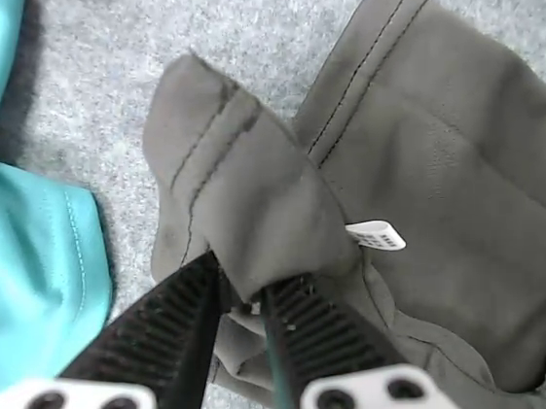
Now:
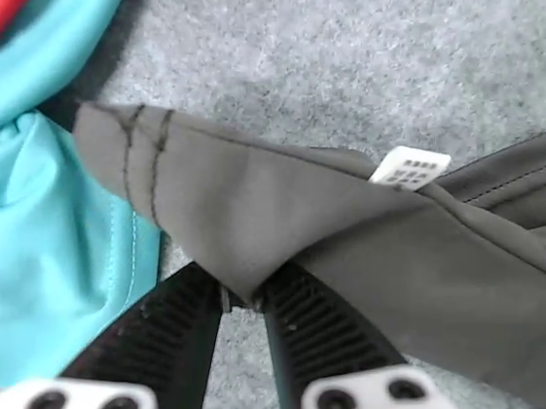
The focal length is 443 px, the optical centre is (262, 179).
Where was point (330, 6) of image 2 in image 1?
[193, 2]
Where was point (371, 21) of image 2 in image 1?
[231, 4]
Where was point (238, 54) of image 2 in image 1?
[129, 63]
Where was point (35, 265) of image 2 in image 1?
out of view
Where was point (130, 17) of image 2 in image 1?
[33, 57]
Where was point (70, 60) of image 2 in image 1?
out of view
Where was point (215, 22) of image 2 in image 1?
[102, 42]
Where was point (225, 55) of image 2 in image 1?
[118, 67]
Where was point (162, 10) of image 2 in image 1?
[56, 44]
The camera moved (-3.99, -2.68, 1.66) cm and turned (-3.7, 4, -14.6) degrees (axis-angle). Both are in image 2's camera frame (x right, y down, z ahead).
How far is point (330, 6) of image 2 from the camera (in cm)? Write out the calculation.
Match in image 1: (193, 2)
Lens distortion: small
Without the rotation = (193, 2) rotated by (3.7, -4, 14.6) degrees = (211, -50)
Disparity in x = 211 - 330 = -119 px
Pixels from centre = 211 - 262 = -51 px
Depth = (focal length × move right - pixels from centre × move ahead) / disparity = (443 × (-3.99) - (-51) × 1.66) / (-119) = (-1767.57 - (-84.66)) / (-119) = -1682.91 / (-119) = 14.1 cm
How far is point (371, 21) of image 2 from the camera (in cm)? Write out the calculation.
Match in image 1: (231, 4)
Lens distortion: small
Without the rotation = (231, 4) rotated by (3.7, -4, 14.6) degrees = (249, -37)
Disparity in x = 249 - 371 = -122 px
Pixels from centre = 249 - 262 = -13 px
Depth = (focal length × move right - pixels from centre × move ahead) / disparity = (443 × (-3.99) - (-13) × 1.66) / (-122) = (-1767.57 - (-21.58)) / (-122) = -1745.99 / (-122) = 14.3 cm
